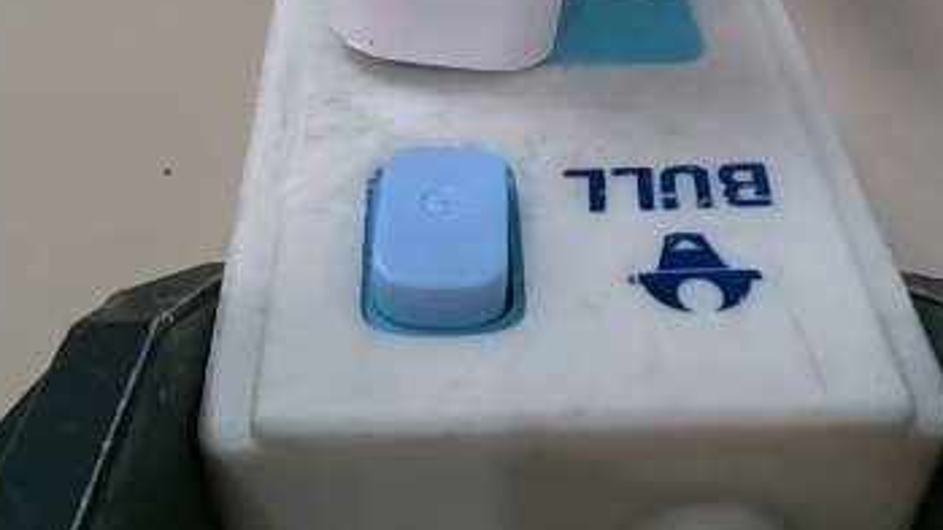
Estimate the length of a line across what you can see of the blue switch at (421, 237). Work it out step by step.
Physical span ≈ 1.1 cm
Edges: (371, 237), (509, 237)
Span in pixels = 509 − 371 = 138 px
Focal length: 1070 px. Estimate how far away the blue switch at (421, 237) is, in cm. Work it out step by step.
Distance from the camera = focal length × physical span / span in pixels = 1070 × 1.1 / 138 = 8.5 cm
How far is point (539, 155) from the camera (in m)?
0.094
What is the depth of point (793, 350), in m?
0.079
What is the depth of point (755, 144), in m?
0.095
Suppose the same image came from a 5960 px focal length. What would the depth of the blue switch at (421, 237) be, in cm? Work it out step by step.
Distance from the camera = focal length × physical span / span in pixels = 5960 × 1.1 / 138 = 47.5 cm
